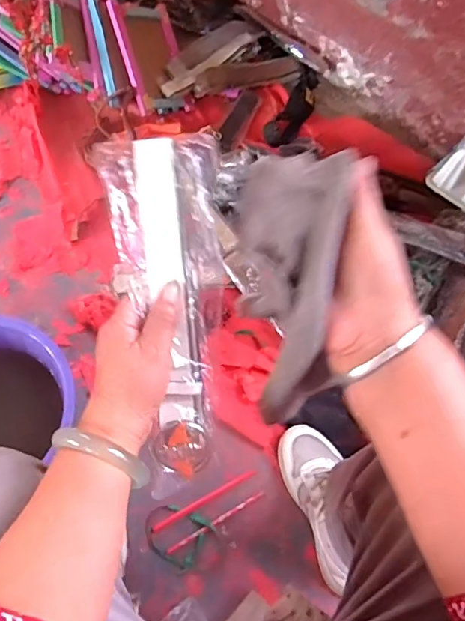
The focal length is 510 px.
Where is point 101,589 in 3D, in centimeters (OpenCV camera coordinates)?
(-8.5, 18.0, 31.7)

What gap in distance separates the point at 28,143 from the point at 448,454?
1.024m

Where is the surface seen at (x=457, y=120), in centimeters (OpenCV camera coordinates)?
(43.7, -37.5, 108.1)

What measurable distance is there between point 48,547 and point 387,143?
1.032 metres

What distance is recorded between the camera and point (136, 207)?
14.54 inches

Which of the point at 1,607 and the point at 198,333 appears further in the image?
the point at 198,333

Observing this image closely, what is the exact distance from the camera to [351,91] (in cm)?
119.1

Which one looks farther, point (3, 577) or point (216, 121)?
point (216, 121)

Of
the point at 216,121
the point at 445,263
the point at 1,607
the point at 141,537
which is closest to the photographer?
the point at 1,607

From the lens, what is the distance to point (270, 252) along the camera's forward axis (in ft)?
1.210

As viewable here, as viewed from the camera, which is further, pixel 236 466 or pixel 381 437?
pixel 236 466

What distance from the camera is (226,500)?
0.801m

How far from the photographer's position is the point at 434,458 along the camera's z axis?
0.323m

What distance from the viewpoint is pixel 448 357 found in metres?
0.335

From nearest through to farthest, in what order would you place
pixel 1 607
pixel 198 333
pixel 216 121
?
pixel 1 607 < pixel 198 333 < pixel 216 121

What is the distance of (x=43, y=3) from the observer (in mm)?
989

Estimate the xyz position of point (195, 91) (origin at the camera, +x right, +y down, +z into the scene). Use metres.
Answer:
(-0.083, -0.468, 1.097)

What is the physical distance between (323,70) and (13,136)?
2.316 feet

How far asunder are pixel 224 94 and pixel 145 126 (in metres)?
0.199

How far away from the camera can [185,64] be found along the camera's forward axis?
43.26 inches

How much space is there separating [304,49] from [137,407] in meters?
1.088

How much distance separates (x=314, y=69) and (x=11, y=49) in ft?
2.226

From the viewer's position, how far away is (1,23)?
3.429 ft
